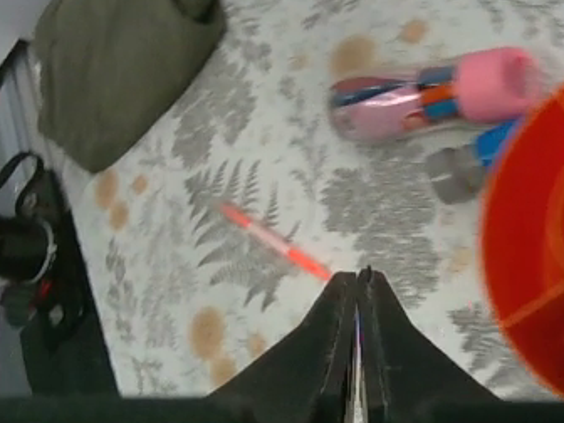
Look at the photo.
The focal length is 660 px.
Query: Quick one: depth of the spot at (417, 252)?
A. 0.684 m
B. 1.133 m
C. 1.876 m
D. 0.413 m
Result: D.
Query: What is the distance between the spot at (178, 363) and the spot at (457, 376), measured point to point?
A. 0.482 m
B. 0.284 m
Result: A.
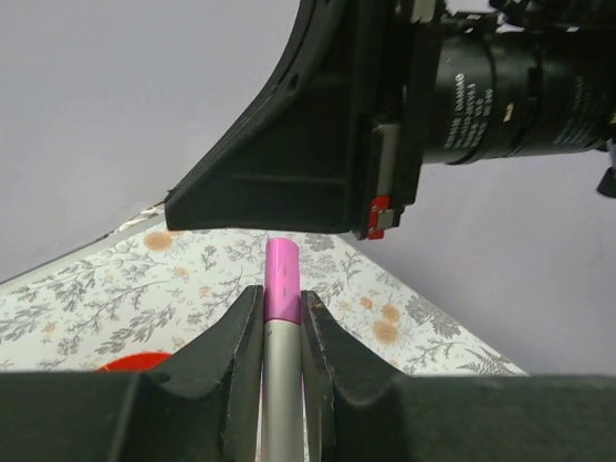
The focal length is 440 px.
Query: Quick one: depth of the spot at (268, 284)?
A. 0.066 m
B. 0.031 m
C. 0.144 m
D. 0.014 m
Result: C.
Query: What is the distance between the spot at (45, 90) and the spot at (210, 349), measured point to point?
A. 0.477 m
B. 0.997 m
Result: A.
